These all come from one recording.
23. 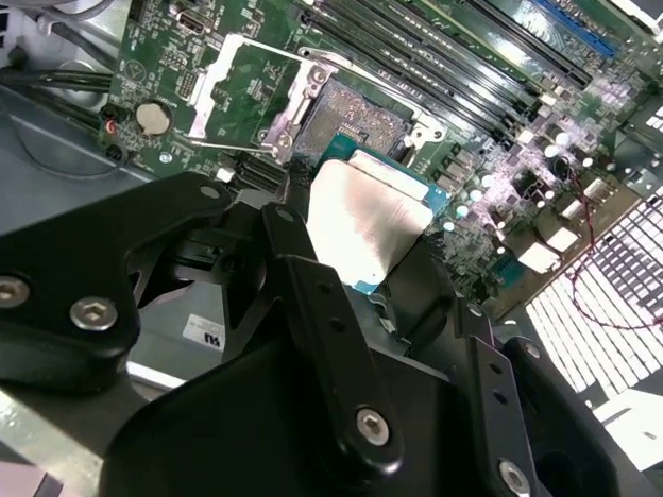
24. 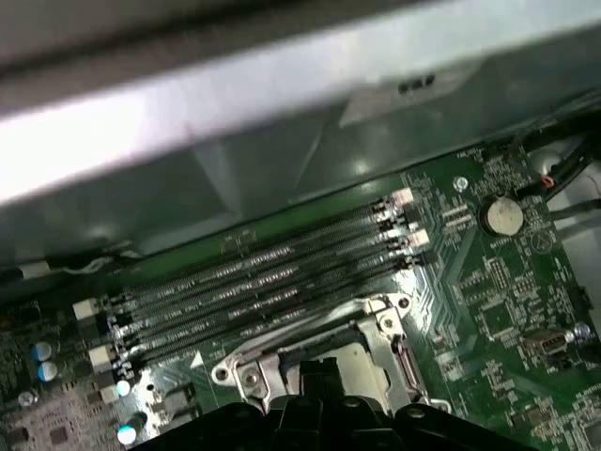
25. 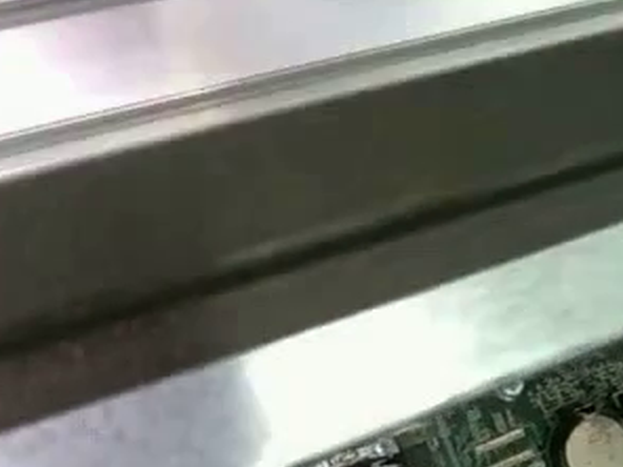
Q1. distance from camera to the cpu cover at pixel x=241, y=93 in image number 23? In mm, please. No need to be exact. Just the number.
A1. 255

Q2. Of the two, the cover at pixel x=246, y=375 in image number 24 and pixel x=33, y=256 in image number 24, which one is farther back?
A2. cover at pixel x=246, y=375 in image number 24

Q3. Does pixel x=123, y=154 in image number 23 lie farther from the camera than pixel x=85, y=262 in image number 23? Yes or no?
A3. yes

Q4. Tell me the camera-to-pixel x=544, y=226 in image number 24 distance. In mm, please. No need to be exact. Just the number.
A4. 200

